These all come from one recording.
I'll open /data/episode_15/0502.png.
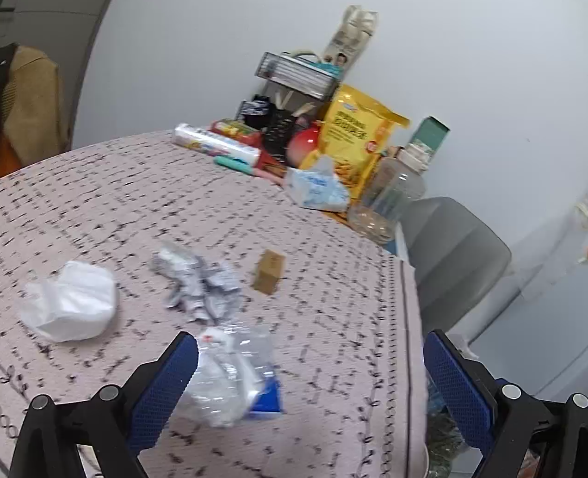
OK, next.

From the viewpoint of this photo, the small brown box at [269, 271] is 33 centimetres away.
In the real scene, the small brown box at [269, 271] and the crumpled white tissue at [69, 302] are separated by 22 centimetres, point to point.
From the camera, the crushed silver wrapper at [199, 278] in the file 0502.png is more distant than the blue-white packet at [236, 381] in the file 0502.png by 6 centimetres.
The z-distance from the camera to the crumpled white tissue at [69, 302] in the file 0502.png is 17 centimetres.
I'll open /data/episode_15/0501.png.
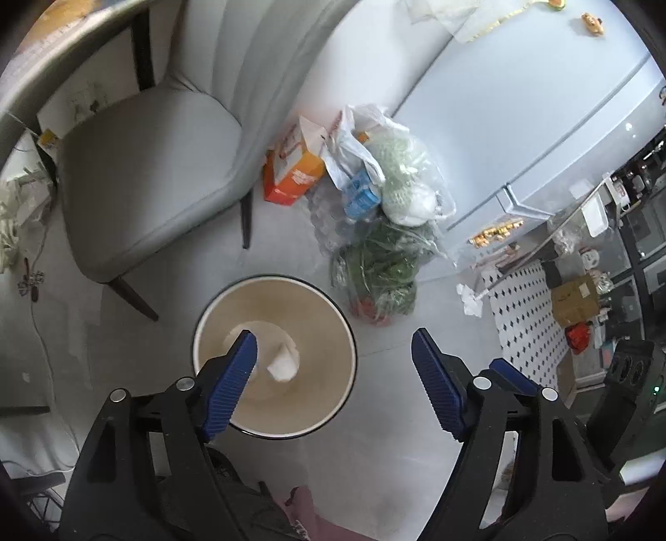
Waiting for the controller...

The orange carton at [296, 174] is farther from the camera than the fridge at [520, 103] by 39 centimetres.
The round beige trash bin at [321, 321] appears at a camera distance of 44 centimetres.
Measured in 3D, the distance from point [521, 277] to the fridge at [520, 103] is 154 centimetres.
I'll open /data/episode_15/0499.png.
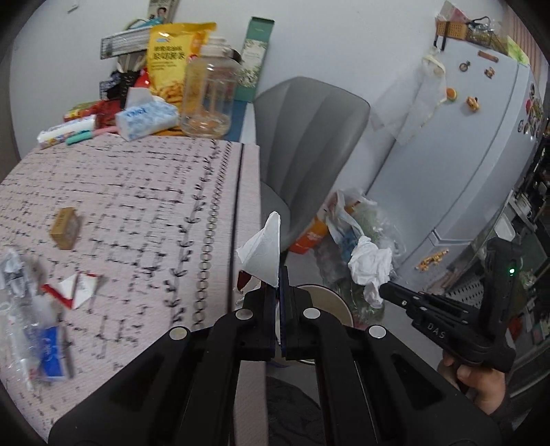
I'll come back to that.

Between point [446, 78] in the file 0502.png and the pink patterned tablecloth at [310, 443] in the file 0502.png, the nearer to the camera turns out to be the pink patterned tablecloth at [310, 443] in the file 0502.png.
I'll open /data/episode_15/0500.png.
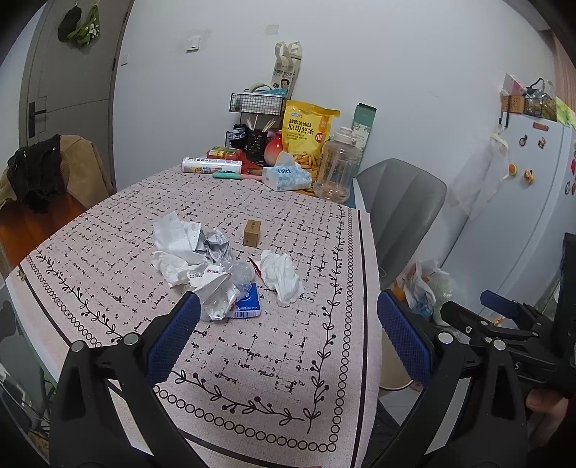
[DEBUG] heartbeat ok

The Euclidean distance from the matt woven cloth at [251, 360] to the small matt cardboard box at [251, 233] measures 22 centimetres.
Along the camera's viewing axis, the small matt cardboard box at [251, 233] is 39 centimetres out.
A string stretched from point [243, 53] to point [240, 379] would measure 131 centimetres.
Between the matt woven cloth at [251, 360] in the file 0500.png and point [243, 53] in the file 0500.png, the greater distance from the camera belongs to point [243, 53] in the file 0500.png.
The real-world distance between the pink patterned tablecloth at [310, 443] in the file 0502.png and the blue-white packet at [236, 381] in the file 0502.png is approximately 10 centimetres.
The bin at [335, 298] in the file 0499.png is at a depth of 59 centimetres.
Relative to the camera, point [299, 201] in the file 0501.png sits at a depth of 97 centimetres.
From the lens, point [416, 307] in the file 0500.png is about 98 centimetres away.
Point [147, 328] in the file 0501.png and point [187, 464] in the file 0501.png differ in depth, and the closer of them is point [187, 464] in the file 0501.png.
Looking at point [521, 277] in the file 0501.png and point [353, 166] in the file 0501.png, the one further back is point [521, 277] in the file 0501.png.
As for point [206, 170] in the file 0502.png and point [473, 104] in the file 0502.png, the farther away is point [473, 104] in the file 0502.png.
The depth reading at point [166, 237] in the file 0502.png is 34 centimetres.
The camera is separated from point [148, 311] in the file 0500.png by 24 centimetres.
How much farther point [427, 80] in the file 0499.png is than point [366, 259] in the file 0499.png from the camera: 37 centimetres.
